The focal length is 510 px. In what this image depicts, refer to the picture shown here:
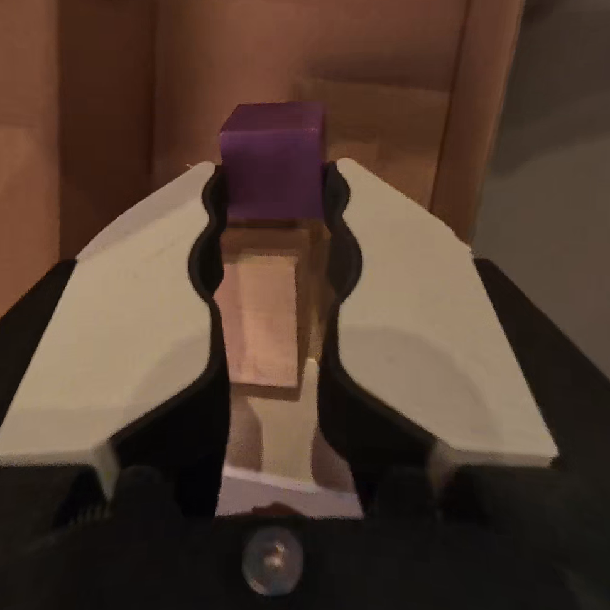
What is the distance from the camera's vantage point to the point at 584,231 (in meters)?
0.174

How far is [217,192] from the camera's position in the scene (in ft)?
0.375

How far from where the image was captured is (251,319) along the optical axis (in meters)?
0.154

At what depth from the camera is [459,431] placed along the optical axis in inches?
2.75

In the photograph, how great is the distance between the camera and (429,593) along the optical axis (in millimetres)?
54

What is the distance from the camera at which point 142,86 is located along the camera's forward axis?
0.509 feet

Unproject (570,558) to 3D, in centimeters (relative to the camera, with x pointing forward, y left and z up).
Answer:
(6.0, -2.7, -2.5)

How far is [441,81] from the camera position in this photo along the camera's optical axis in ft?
0.504

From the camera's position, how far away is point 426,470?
69mm

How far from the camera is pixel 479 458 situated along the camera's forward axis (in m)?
0.068
